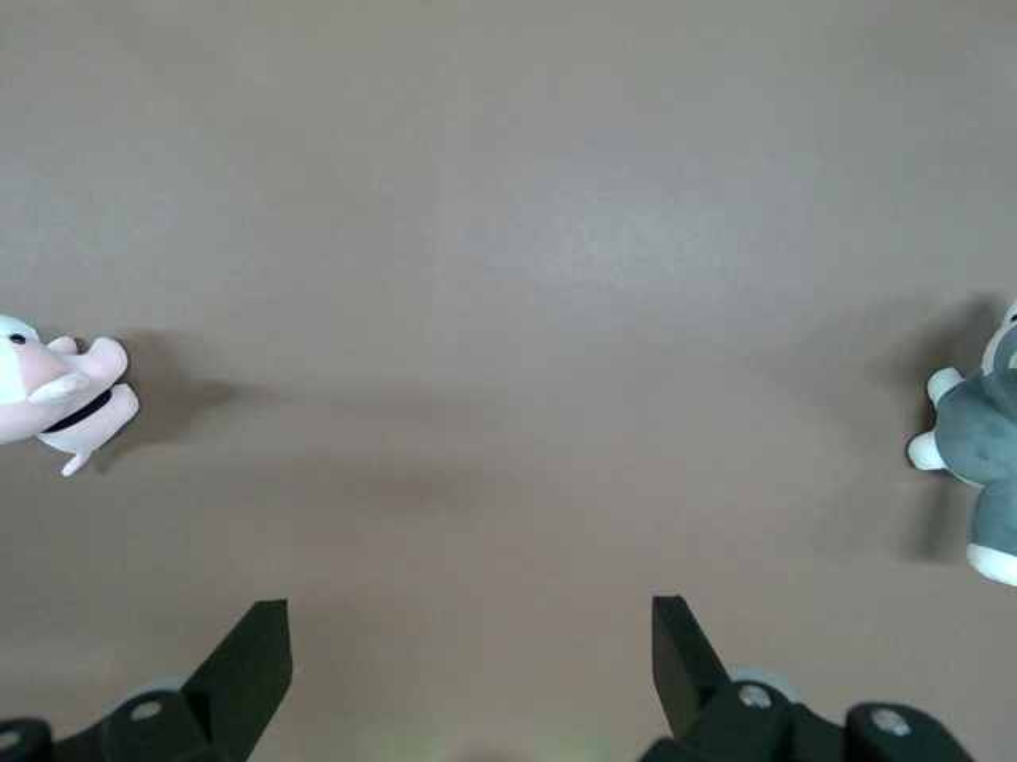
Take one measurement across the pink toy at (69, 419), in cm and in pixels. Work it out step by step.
Actual size ≈ 14.4 cm
Endpoints: (69, 337), (69, 475)
Size in the image = 475 − 337 = 138 px
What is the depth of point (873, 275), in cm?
63.6
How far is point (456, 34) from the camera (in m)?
0.608
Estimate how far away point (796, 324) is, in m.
0.644
